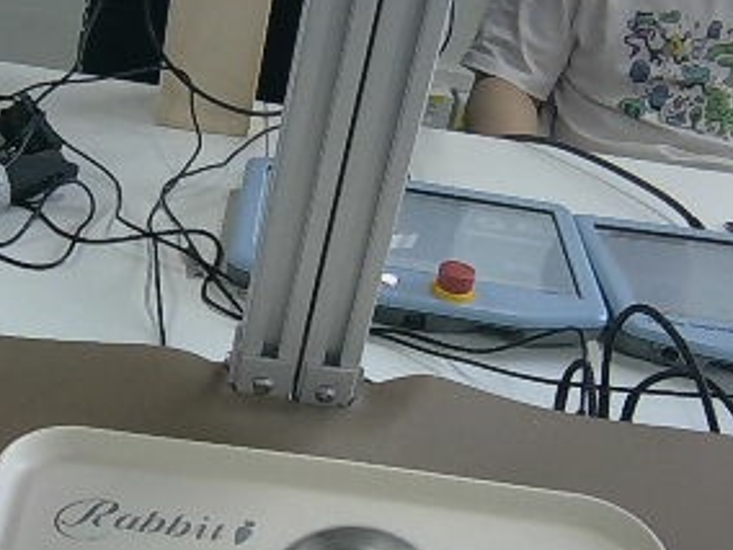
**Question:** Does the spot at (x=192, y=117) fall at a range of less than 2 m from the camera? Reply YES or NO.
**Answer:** YES

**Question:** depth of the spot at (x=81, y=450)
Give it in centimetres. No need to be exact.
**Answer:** Around 54 cm.

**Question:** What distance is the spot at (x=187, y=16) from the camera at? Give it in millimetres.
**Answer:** 1158 mm.

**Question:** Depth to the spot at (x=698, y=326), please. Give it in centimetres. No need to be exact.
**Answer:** Somewhere near 97 cm.

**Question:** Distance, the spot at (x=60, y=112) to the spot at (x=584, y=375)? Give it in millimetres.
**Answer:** I get 635 mm.

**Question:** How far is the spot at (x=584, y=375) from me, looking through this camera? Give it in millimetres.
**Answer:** That's 770 mm.

